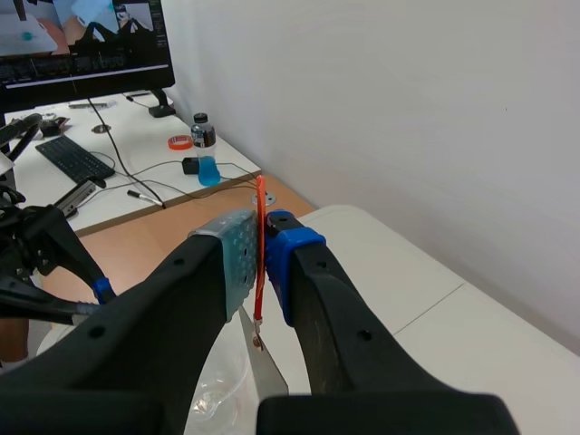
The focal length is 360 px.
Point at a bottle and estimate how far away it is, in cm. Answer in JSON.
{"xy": [202, 130], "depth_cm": 102.6}
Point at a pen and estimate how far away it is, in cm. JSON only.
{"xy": [133, 194], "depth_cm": 107.3}
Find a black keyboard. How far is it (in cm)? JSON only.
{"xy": [79, 165], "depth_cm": 119.6}
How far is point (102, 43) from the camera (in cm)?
120.6
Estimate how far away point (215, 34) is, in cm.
117.8
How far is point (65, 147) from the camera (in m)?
1.300
